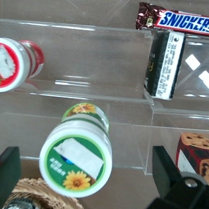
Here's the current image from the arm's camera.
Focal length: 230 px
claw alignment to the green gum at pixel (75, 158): 0.9 centimeters to the left / 1.1 centimeters down
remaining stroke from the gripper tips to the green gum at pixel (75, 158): 0.7 centimeters
